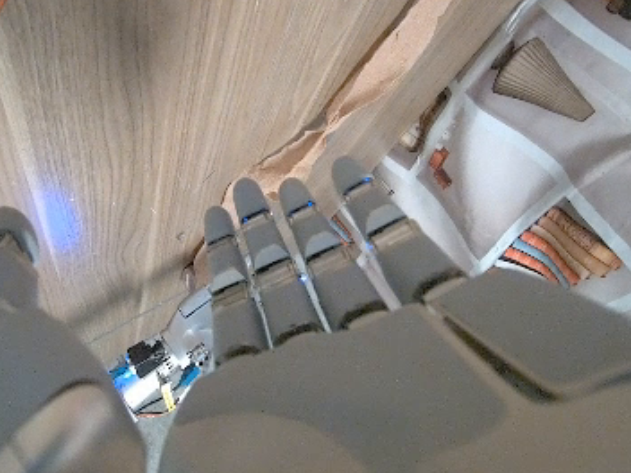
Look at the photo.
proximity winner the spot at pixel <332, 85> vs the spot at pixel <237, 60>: spot at pixel <237, 60>
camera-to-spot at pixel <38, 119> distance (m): 0.211
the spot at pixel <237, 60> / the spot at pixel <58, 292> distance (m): 0.313
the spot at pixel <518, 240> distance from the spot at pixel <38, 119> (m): 0.712
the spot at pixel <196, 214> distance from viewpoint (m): 0.471
